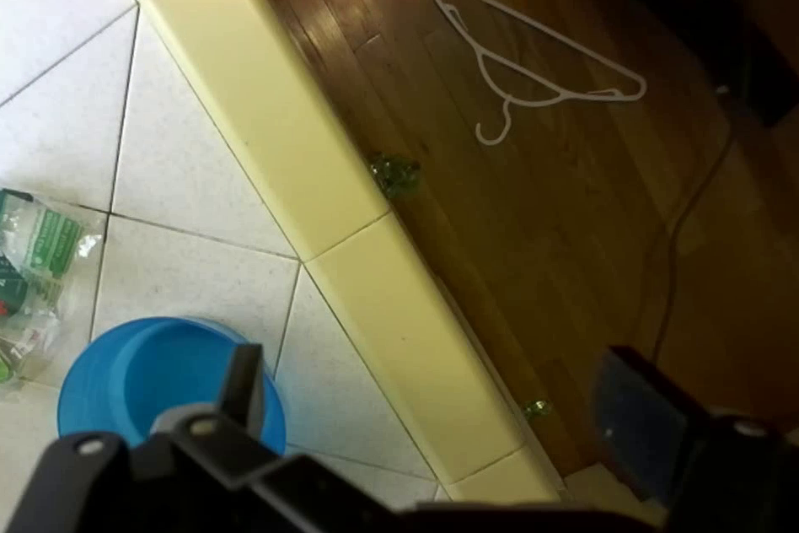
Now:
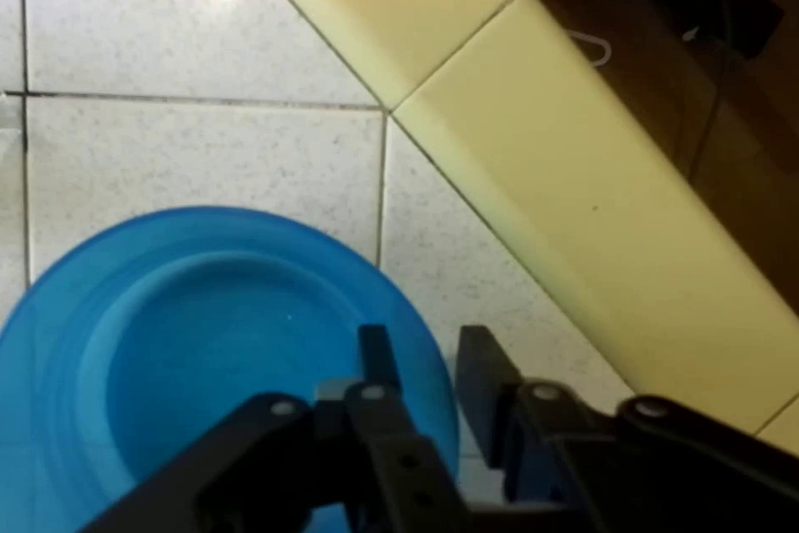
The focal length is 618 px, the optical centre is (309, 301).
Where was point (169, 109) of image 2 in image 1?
[184, 236]
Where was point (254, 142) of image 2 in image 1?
[226, 263]
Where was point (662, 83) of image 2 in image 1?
[686, 131]
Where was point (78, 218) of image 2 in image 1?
[126, 282]
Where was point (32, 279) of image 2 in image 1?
[97, 310]
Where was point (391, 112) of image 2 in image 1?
[303, 263]
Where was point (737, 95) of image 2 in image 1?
[753, 156]
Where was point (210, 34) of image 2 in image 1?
[212, 202]
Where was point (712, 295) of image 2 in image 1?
[460, 397]
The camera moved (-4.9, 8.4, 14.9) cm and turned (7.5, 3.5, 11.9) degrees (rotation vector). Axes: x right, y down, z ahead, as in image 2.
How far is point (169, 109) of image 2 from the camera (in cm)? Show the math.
In image 1: (184, 236)
Lens distortion: small
With the camera's turn undone = (184, 236) rotated by (-7.5, -3.5, -11.9) degrees = (142, 348)
Parallax in y = 348 - 109 = 239 px
Pixels from centre = 348 - 301 = 47 px
Depth = (focal length * move down - pixels from centre * move ahead) / parallax = (618 * 8.4 - 47 * 14.9) / 239 = (5191.2 - 700.3) / 239 = 4490.9 / 239 = 18.8 cm
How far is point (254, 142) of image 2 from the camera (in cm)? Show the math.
In image 1: (226, 263)
Lens distortion: small
With the camera's turn undone = (226, 263) rotated by (-7.5, -3.5, -11.9) degrees = (189, 366)
Parallax in y = 366 - 142 = 224 px
Pixels from centre = 366 - 301 = 65 px
Depth = (focal length * move down - pixels from centre * move ahead) / parallax = (618 * 8.4 - 65 * 14.9) / 224 = (5191.2 - 968.5) / 224 = 4222.7 / 224 = 18.9 cm
